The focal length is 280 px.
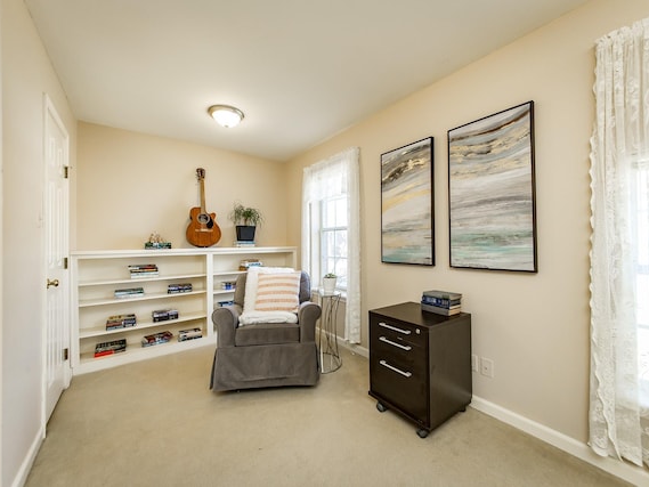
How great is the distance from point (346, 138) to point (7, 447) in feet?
10.6

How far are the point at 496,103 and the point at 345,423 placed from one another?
2314 millimetres

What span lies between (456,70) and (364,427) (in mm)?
2549

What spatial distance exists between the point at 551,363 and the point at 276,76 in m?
2.61

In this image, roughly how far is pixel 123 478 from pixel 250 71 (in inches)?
101

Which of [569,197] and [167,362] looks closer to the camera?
[569,197]

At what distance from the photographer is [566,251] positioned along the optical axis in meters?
1.58

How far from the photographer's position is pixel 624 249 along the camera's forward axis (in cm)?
135

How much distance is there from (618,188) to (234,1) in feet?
6.98

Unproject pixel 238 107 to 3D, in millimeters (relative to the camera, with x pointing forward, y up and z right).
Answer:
(2614, 1255, -792)

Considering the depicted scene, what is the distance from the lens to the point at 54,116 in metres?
1.98

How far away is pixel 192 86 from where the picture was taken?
2.24m

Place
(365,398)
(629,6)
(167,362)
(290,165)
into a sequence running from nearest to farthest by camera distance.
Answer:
(629,6), (365,398), (167,362), (290,165)

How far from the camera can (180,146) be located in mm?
3402

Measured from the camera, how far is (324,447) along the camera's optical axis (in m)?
1.61

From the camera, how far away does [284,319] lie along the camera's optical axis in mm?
2354

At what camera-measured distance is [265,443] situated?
165cm

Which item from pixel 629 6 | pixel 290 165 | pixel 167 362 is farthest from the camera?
pixel 290 165

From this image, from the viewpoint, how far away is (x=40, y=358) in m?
1.69

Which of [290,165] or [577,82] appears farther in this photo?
[290,165]

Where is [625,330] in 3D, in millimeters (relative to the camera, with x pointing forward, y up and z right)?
(1345, -408, 1419)

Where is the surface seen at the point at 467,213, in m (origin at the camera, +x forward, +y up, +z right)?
(1.99, 0.21, 1.00)

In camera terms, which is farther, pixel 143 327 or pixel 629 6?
pixel 143 327
